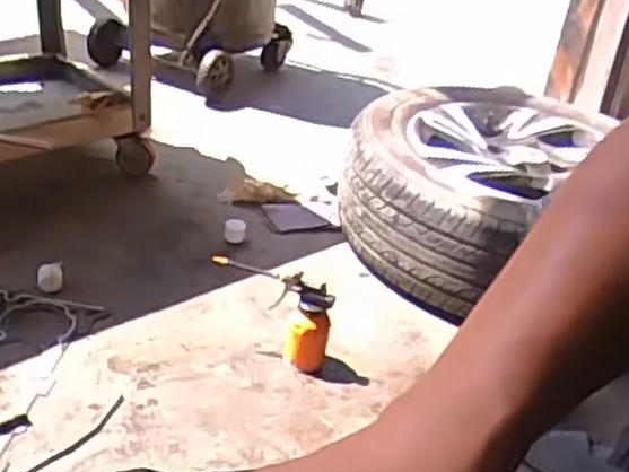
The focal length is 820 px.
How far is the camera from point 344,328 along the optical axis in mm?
1284

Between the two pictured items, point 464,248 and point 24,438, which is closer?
point 24,438

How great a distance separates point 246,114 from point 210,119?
9.3cm

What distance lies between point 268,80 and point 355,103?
0.961 ft

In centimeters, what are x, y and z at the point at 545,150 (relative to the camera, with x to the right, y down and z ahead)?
(44.3, -16.1, 160.7)

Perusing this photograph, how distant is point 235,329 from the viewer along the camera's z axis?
48.76 inches

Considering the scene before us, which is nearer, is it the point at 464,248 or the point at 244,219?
the point at 464,248

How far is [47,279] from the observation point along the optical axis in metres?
1.265

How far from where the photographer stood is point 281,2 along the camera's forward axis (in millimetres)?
2820

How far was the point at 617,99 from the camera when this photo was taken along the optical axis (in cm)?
210.8

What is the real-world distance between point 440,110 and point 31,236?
0.818 meters

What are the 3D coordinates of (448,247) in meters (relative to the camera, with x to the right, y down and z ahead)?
(0.212, 0.020, 1.306)

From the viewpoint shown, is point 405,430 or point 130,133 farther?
point 130,133

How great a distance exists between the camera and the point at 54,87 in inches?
68.65

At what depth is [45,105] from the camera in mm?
1696

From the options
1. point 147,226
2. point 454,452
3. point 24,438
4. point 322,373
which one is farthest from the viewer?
point 147,226

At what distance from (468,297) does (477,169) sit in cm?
25.0

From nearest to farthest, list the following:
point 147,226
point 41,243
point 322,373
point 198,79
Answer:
point 322,373 → point 41,243 → point 147,226 → point 198,79

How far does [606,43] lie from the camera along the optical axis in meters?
2.130

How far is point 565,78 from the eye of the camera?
7.386 ft

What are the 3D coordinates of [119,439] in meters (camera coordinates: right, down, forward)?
(-0.247, 0.257, 1.008)

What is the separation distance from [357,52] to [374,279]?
1534mm

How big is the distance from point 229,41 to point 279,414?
1272mm
